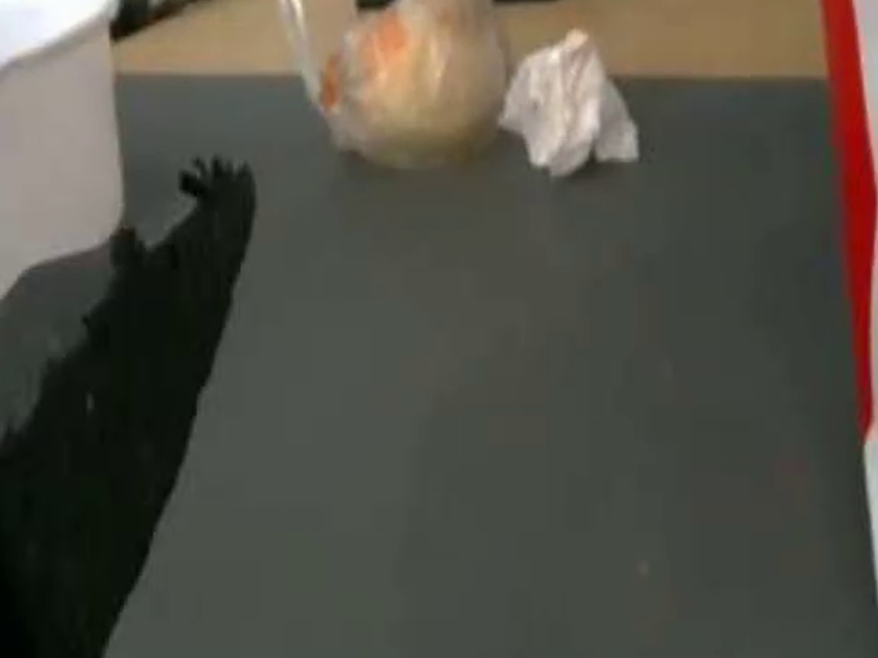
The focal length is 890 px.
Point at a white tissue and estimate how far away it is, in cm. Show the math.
Pixel: (567, 112)
Endpoints: (523, 138), (616, 89)
Apparent span = √((616 − 523)² + (138 − 89)²) = 105 px
Real span ≈ 5.3 cm
Distance = focal length × real span / apparent span = 890 × 5.3 / 105 = 44.9 cm
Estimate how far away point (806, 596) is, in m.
0.231
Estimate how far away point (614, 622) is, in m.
0.234
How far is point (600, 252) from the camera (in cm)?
38.8
